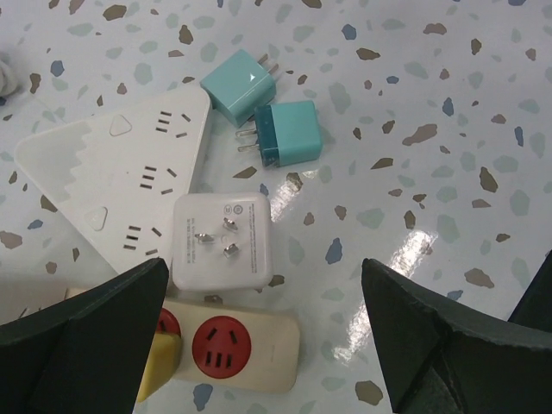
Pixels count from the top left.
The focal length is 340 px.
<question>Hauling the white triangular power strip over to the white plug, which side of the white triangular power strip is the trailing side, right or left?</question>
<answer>left</answer>
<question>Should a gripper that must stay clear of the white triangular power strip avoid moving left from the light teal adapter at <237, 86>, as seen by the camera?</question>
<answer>yes</answer>
